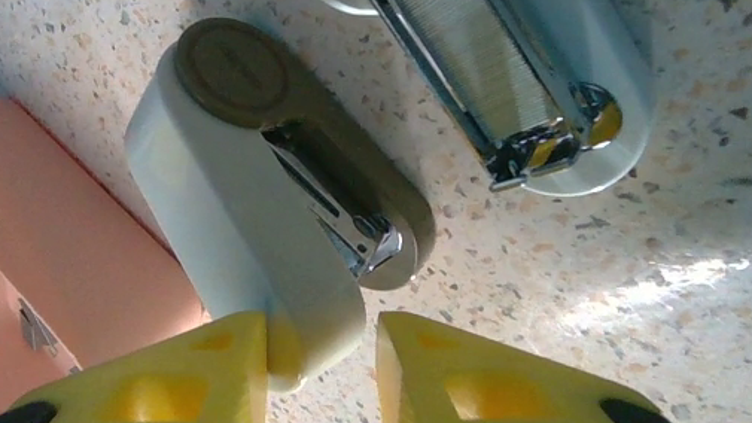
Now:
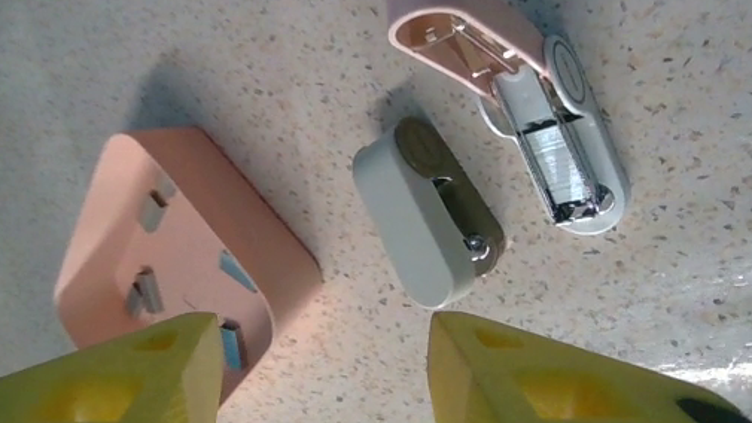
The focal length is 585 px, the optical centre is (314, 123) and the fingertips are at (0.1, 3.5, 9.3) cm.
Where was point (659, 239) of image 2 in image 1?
[738, 185]
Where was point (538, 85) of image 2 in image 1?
out of view
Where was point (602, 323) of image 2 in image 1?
[632, 356]
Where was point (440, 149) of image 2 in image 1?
[281, 69]
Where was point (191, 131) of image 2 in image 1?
out of view
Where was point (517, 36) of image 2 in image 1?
out of view
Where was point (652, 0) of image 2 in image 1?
out of view
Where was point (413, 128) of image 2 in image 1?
[212, 40]
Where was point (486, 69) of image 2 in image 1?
out of view
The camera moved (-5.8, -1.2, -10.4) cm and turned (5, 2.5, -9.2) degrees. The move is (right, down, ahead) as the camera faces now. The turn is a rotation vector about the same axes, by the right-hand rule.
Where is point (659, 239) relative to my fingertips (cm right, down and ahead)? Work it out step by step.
Match in image 1: (738, 185)
Lens distortion: small
Corrected for the turn = (738, 185) rotated by (-5, -2.5, 9.2) degrees = (688, 299)
Shift in y = 299 - 239 = 60 px
Pixels from centre = 299 - 123 = 176 px
Depth = (focal length * move down - pixels from centre * move ahead) / shift = (585 * (-1.2) - 176 * (-10.4)) / 60 = (-702 - (-1830.4)) / 60 = 1128.4 / 60 = 18.8 cm
Right of the camera = (x - centre x) * depth / focal length = (659 - 314) * 18.8 / 585 = 11.1 cm
Down from the camera = (y - centre y) * depth / focal length = (239 - 123) * 18.8 / 585 = 3.7 cm
Offset = (right, down, depth) - fingertips = (11.1, 3.7, 18.8) - (0.1, 3.5, 9.3) = (11.0, 0.2, 9.5) cm
Between the fingers? no
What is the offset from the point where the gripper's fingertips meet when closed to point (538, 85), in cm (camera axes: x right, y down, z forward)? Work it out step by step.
Match in image 1: out of view, so can't triangulate
Depth by eye ~ 17.8 cm
Right of the camera = (x - centre x) * depth / focal length = (538 - 314) * 17.8 / 585 = 6.8 cm
Down from the camera = (y - centre y) * depth / focal length = (85 - 123) * 17.8 / 585 = -1.2 cm
Offset = (right, down, depth) - fingertips = (6.8, -1.2, 17.8) - (0.1, 3.5, 9.3) = (6.7, -4.7, 8.5) cm
Between the fingers? no
